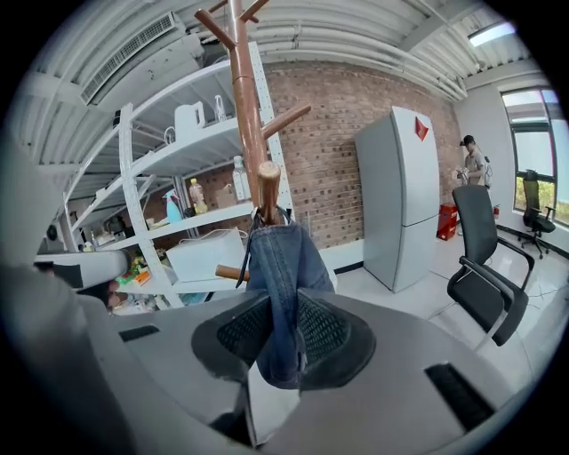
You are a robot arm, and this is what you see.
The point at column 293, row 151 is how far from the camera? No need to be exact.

It's 117 centimeters away.

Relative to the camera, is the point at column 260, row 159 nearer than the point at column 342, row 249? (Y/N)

Y

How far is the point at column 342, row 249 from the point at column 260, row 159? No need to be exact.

Roughly 149 centimeters.

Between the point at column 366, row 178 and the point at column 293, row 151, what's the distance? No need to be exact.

It's about 72 centimeters.

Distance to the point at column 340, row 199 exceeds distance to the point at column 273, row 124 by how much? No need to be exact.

It's 115 centimeters farther away.

